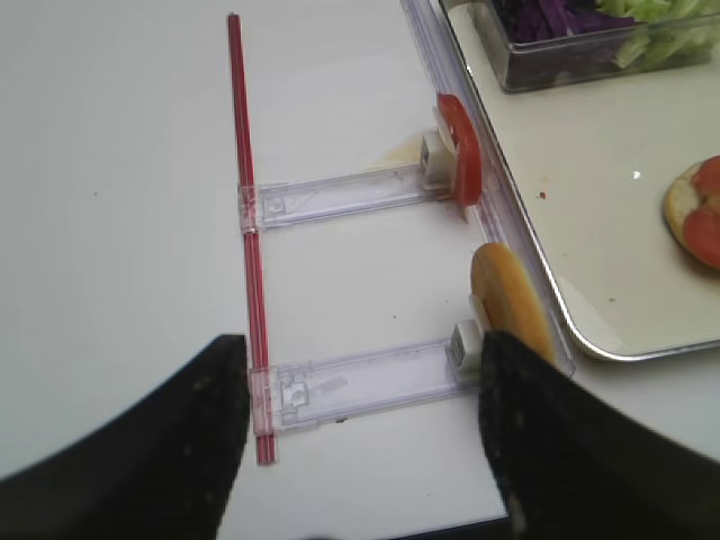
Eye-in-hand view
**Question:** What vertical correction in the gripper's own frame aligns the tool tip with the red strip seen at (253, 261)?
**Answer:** Down by 7.9 centimetres

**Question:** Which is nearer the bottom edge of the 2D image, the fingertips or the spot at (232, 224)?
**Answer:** The fingertips

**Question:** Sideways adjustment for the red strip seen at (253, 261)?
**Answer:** Left by 7.3 centimetres

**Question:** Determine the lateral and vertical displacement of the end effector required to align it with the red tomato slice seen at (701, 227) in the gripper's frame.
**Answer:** Right by 21.6 centimetres and down by 4.9 centimetres

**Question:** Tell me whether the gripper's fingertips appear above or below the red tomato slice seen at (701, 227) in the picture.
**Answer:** Below

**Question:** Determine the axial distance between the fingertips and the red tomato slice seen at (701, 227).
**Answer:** Roughly 22.5 centimetres

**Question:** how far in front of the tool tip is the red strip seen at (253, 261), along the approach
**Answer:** Roughly 24.5 centimetres

